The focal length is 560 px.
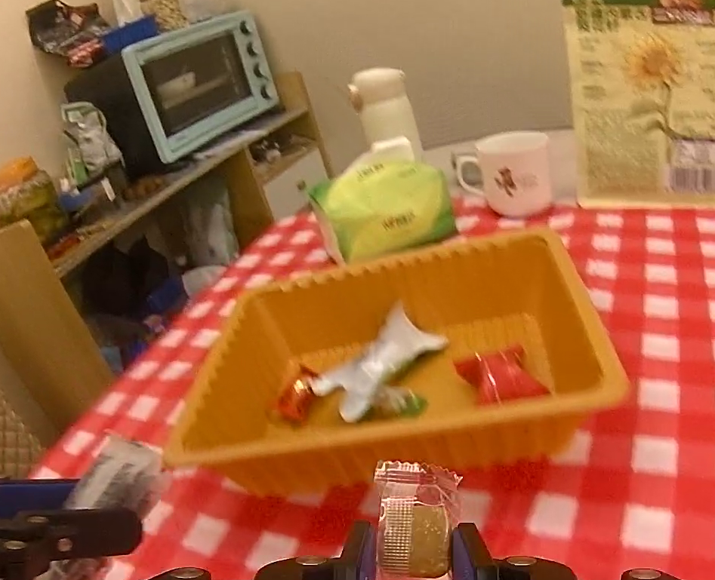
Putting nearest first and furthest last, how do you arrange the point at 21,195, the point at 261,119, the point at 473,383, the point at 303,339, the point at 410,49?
the point at 473,383 → the point at 303,339 → the point at 21,195 → the point at 410,49 → the point at 261,119

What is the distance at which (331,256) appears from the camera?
2.215 ft

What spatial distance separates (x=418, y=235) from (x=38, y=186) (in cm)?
90.4

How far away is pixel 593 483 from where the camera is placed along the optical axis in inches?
11.50

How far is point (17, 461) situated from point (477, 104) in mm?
1298

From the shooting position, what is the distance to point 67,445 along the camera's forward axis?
0.490 meters

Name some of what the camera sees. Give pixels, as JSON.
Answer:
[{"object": "small clear candy", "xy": [415, 529]}]

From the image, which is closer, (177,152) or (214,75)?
(177,152)

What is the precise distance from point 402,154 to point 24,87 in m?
1.108

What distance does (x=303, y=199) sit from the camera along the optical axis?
4.981ft

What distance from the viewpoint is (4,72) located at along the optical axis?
1.119 meters

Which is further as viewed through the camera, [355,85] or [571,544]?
[355,85]

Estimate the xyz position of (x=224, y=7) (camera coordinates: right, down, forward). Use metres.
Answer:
(-0.373, -0.790, 1.391)

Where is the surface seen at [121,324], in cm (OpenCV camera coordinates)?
(-54.9, 6.1, 123.2)

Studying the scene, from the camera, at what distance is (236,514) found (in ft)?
1.161

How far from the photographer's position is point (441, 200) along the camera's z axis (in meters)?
0.600

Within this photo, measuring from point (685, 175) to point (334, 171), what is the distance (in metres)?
1.178

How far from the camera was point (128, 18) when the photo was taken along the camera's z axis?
1292 millimetres
